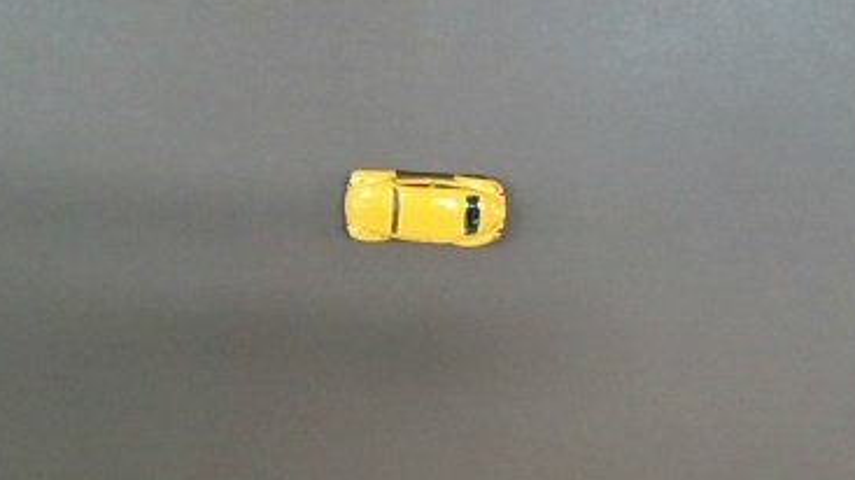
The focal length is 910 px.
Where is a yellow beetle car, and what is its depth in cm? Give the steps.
Pixel: (422, 208)
Edges: (345, 204), (505, 212)
Apparent size = √((505 - 345)² + (212 - 204)²) = 160 px
Physical size ≈ 10.4 cm
Depth = focal length · physical size / apparent size = 910 · 10.4 / 160 = 59.1 cm
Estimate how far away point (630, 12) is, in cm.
59.9
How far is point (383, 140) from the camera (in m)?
0.610
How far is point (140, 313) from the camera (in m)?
0.625
